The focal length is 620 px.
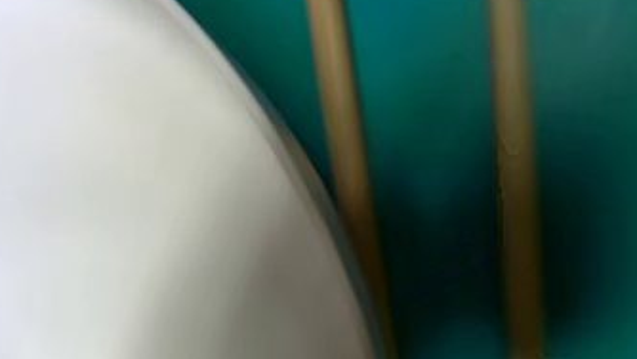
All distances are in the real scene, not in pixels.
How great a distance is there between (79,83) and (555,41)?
98mm

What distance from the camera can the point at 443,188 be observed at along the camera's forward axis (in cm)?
12.1

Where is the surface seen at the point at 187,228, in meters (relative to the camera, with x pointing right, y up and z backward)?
(-0.027, -0.010, -0.133)

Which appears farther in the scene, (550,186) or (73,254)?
(73,254)

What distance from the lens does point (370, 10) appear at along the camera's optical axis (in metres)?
0.12

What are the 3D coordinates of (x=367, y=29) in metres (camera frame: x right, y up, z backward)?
(0.010, 0.030, -0.125)

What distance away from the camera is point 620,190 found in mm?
110

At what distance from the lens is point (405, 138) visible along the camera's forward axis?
0.12 metres

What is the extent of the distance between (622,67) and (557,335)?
0.170ft

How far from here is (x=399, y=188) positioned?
0.405 ft

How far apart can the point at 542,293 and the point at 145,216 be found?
8.4cm

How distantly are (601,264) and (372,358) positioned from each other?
0.156ft

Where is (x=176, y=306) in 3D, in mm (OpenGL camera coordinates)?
(-30, -27, -134)

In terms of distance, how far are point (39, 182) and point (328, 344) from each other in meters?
0.07

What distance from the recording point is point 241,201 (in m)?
0.13

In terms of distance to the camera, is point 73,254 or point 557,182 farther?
point 73,254

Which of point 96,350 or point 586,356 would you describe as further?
point 96,350

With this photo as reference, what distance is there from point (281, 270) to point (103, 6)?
6.5 centimetres

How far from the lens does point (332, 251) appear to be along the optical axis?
120 mm

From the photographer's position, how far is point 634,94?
0.11 m

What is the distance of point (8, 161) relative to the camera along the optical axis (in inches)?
5.80
